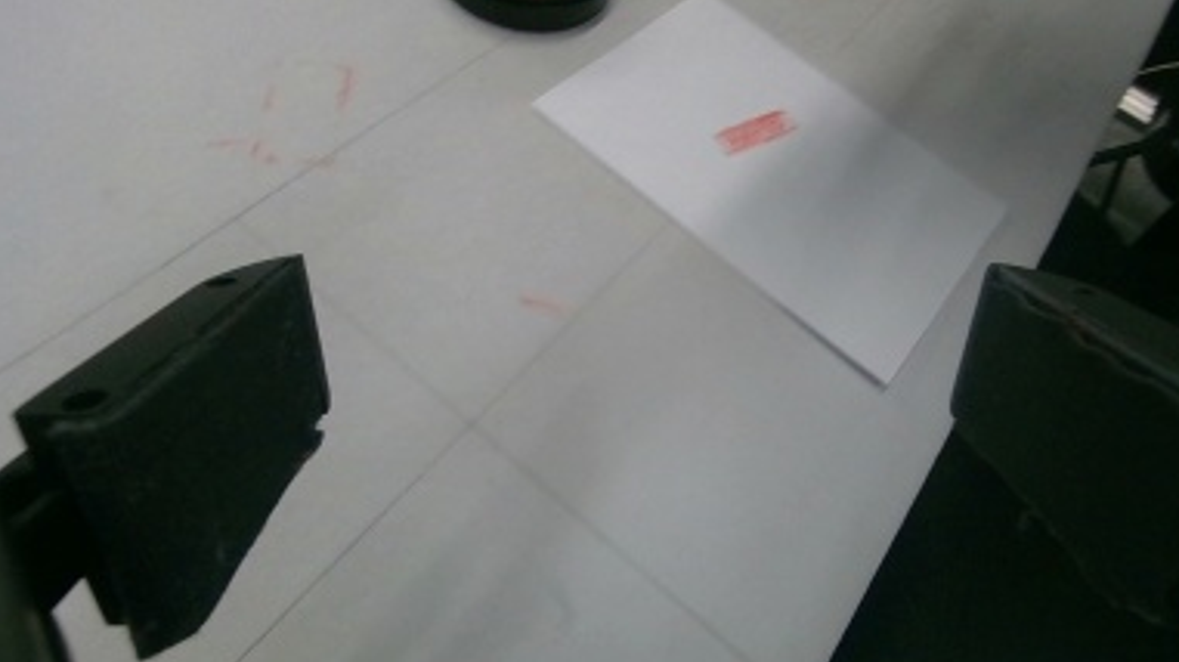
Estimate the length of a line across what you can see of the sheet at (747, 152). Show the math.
Physical size: about 14.8 cm
Edge pixels: (609, 52), (945, 296)
Size in pixels = sqrt((945 - 609)^2 + (296 - 52)^2) = 415 px
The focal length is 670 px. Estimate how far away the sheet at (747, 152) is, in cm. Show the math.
Distance = focal length * physical size / size in pixels = 670 * 14.8 / 415 = 23.9 cm
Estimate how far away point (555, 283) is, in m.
0.202
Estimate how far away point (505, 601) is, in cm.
16.0
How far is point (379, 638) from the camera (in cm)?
15.2
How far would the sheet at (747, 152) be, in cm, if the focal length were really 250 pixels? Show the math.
Distance = focal length * physical size / size in pixels = 250 * 14.8 / 415 = 8.9 cm
